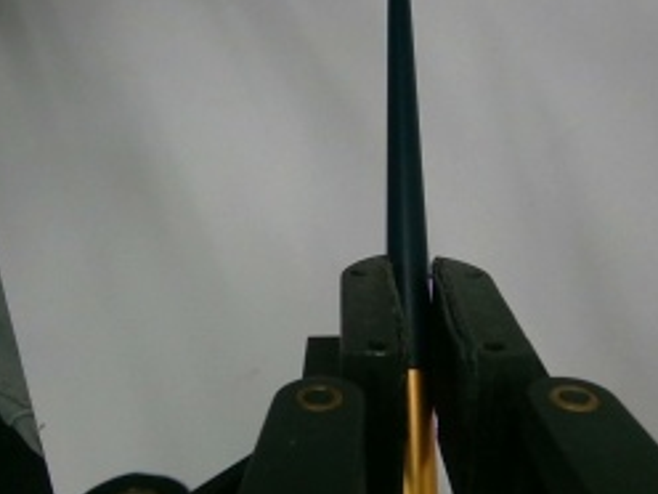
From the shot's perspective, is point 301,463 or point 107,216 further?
point 107,216

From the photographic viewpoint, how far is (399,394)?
0.235 ft

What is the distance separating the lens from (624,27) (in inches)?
8.04

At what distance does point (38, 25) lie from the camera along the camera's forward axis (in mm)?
251

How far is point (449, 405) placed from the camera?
7.8cm

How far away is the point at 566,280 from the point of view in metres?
0.177

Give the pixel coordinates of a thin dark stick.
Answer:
[401, 112]

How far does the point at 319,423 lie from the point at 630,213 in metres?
0.156

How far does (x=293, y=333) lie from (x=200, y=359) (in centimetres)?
3.2

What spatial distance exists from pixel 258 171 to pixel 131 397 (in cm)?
8.8

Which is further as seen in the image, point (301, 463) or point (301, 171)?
point (301, 171)

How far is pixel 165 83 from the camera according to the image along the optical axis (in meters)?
0.230

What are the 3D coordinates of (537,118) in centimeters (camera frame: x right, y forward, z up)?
(7.2, 19.8, 4.4)

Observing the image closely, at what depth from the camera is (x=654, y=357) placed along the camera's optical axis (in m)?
0.164

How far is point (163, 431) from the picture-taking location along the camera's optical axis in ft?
0.599

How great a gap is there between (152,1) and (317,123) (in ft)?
0.312

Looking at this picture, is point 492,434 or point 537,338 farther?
point 537,338

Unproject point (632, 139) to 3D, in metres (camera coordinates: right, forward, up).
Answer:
(0.102, 0.189, 0.036)
